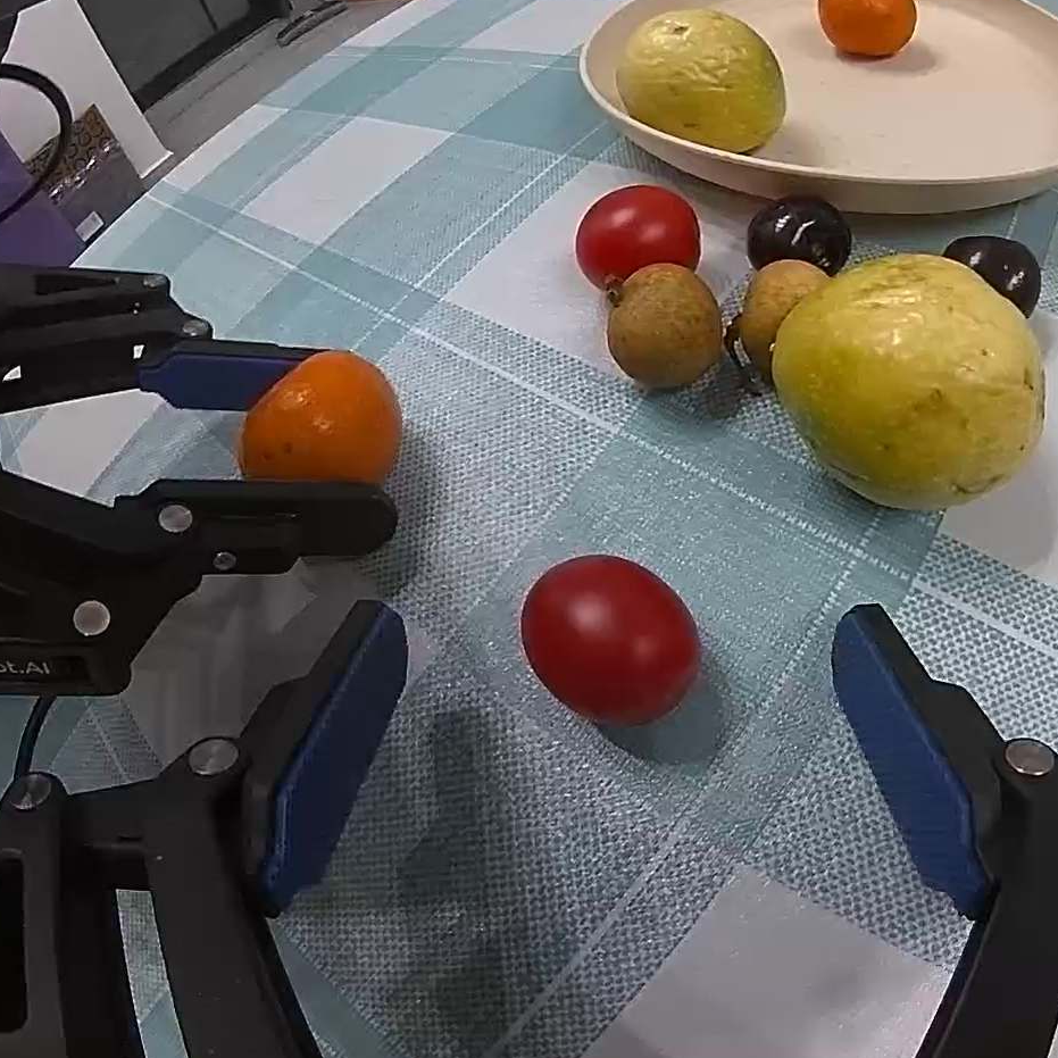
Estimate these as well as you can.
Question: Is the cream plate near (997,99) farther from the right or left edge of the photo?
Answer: left

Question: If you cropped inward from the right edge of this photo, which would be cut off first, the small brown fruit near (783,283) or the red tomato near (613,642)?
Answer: the small brown fruit

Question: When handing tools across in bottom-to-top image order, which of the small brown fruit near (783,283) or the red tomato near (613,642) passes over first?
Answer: the red tomato

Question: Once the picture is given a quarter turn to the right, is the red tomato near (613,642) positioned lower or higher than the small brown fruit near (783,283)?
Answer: higher

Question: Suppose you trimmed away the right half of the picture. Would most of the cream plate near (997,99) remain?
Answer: no

